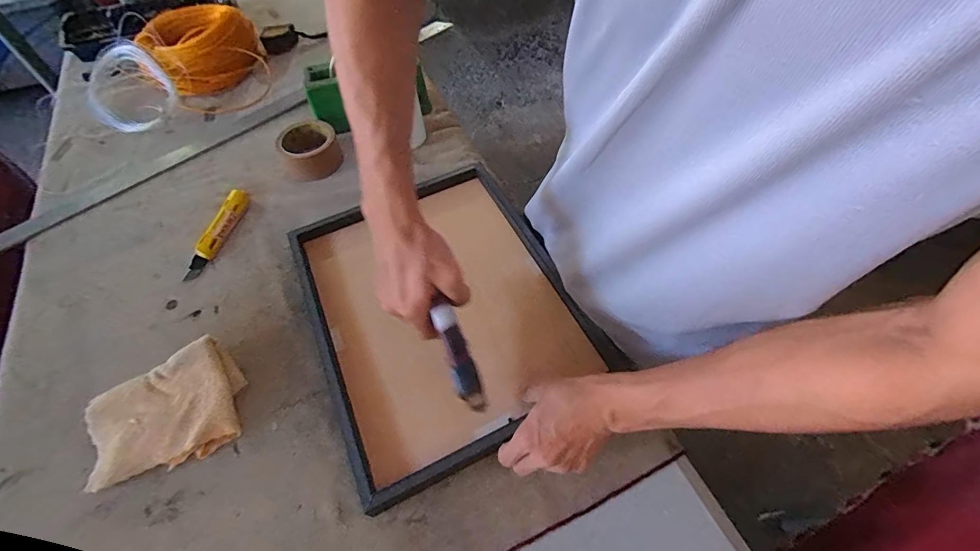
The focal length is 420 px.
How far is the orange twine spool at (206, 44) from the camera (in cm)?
87.7
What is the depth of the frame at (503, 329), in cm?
54.9
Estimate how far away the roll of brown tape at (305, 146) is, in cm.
70.2
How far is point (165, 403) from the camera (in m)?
0.459
